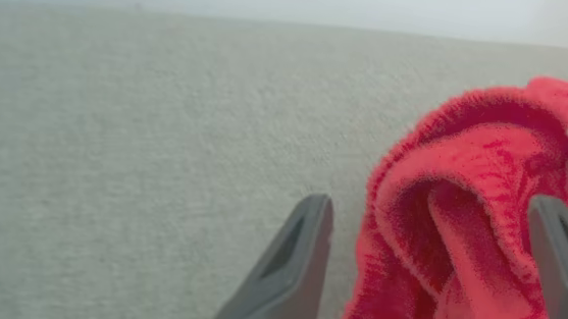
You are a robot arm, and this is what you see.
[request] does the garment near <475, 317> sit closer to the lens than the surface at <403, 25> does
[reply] Yes
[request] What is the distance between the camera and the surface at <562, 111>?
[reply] 12.9 centimeters
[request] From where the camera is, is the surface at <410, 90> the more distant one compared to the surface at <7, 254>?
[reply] Yes
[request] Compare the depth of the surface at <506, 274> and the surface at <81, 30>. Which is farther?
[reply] The surface at <81, 30>
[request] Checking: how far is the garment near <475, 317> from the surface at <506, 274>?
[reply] 1.5 centimeters
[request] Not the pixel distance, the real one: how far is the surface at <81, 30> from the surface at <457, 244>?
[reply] 24.6 centimeters
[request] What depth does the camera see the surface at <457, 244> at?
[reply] 12.9 centimeters
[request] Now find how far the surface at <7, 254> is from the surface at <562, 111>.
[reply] 18.5 centimeters
